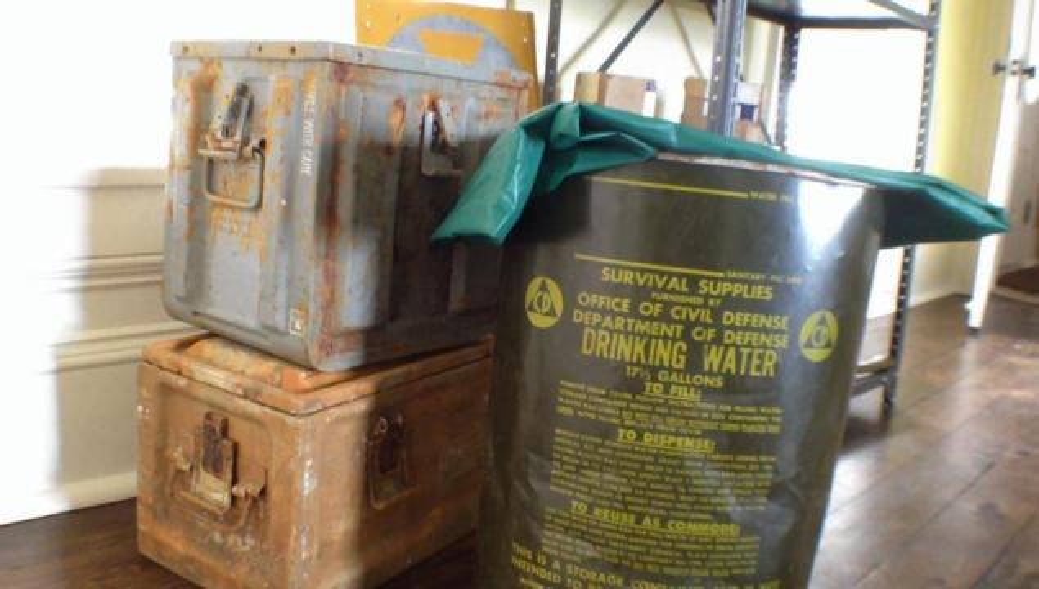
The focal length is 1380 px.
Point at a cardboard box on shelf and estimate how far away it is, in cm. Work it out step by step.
Location: (742, 107)
Edge pixels: (686, 97), (760, 118)
Size in pixels = sqrt((760 - 686)^2 + (118 - 97)^2) = 77 px
True size: about 15.4 cm
Depth = focal length * true size / size in pixels = 1380 * 15.4 / 77 = 276.0 cm
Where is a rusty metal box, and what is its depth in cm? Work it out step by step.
Location: (328, 198)
Edge pixels: (170, 172), (494, 251)
Size in pixels = sqrt((494 - 170)^2 + (251 - 172)^2) = 333 px
True size: about 39.6 cm
Depth = focal length * true size / size in pixels = 1380 * 39.6 / 333 = 164.1 cm
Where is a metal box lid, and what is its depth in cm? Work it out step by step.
Location: (344, 58)
Edge pixels: (174, 41), (527, 74)
Size in pixels = sqrt((527 - 174)^2 + (74 - 41)^2) = 355 px
True size: about 41.5 cm
Depth = focal length * true size / size in pixels = 1380 * 41.5 / 355 = 161.3 cm
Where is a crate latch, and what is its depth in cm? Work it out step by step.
Location: (233, 148)
Edge pixels: (234, 85), (236, 206)
Size in pixels = sqrt((236 - 234)^2 + (206 - 85)^2) = 121 px
True size: about 14.3 cm
Depth = focal length * true size / size in pixels = 1380 * 14.3 / 121 = 163.1 cm
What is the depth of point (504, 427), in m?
1.568
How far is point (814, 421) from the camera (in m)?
1.520
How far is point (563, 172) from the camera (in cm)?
148.6
